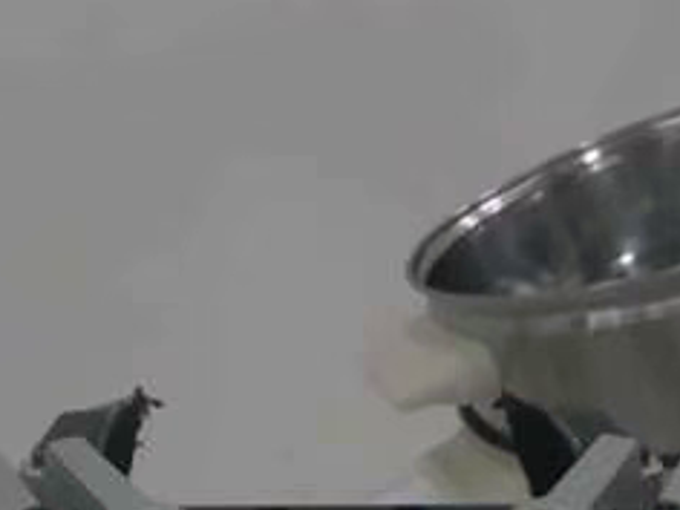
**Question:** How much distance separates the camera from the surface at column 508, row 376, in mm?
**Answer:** 401 mm

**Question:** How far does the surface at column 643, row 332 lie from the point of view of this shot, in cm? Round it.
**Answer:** 35 cm

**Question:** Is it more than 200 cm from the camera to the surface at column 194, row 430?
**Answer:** no

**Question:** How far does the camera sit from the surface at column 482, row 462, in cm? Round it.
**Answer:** 45 cm

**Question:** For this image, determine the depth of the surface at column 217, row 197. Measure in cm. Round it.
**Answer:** 69 cm

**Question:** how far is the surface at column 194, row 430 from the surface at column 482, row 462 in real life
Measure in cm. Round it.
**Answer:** 33 cm

